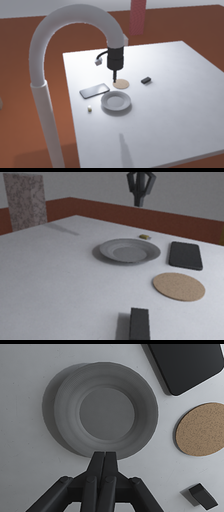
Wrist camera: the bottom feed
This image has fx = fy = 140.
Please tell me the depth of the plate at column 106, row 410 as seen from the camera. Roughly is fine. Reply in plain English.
Along the camera's viewing axis, the plate at column 106, row 410 is 22 centimeters out.
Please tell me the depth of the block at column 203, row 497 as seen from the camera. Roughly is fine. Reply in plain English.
Along the camera's viewing axis, the block at column 203, row 497 is 29 centimeters out.
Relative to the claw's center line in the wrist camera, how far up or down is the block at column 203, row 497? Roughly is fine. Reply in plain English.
In the gripper's frame, the block at column 203, row 497 sits relative to its pointing line, up or down, at 18 centimeters down.
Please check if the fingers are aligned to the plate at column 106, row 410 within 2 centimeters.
yep
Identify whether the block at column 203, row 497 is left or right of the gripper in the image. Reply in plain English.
To grasp the block at column 203, row 497, the jaws have to slide right.
